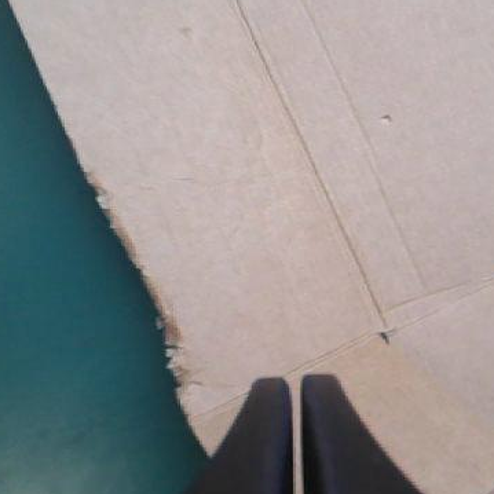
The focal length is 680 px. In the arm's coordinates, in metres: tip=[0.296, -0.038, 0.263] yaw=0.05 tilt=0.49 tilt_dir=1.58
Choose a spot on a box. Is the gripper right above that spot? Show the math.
Box: at (431, 132)
Spot straight below the gripper: (284, 368)
Gap right in the picture ≈ 0.073 m
Gap up in the picture ≈ 0.110 m
Picture right, in the arm's axes = (cos(yaw), sin(yaw)) = (cos(0.05), sin(0.05)) = (0.999, 0.050)
Picture up, in the arm's axes = (-sin(yaw), cos(yaw)) = (-0.050, 0.999)
Move = gap right * picture right + gap up * picture up = 0.073 * (0.999, 0.050) + 0.110 * (-0.050, 0.999) = (0.067, 0.114) m
Target = tip + move = (0.296, -0.038) + (0.067, 0.114) = (0.363, 0.076) m
Distance to move = sqrt(0.067^2 + 0.114^2) = 0.132 m
Lined up (within 0.02 m)? 0.132 >= 0.02, so no
